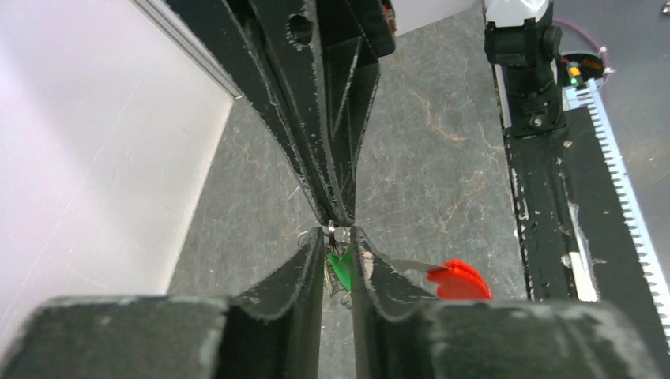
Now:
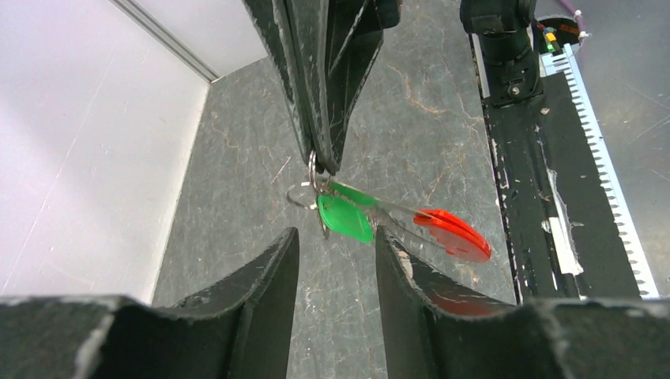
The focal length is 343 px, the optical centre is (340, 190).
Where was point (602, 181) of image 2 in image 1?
[626, 218]
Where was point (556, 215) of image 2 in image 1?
[577, 250]
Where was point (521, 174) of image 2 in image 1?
[541, 207]
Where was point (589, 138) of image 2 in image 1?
[613, 174]
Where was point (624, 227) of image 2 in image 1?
[649, 267]
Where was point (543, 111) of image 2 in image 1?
[566, 144]
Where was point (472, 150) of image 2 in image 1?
[492, 179]
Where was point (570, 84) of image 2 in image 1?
[594, 118]
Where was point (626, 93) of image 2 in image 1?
[652, 131]
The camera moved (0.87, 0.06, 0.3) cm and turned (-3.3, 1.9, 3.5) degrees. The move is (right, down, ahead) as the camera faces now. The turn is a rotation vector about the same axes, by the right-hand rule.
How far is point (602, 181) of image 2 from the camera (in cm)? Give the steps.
Match in image 1: (626, 218)
Lens distortion: small
With the camera's turn undone = (626, 218) rotated by (3.3, -1.9, -3.5) degrees = (607, 181)
Disparity in x = 607 - 602 = 5 px, too small to triangulate
Depth by eye ~ 41.1 cm
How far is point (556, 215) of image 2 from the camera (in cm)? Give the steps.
Match in image 1: (577, 250)
Lens distortion: small
With the camera's turn undone = (577, 250) rotated by (3.3, -1.9, -3.5) degrees = (561, 215)
Disparity in x = 561 - 556 = 5 px, too small to triangulate
Depth by eye ~ 42.0 cm
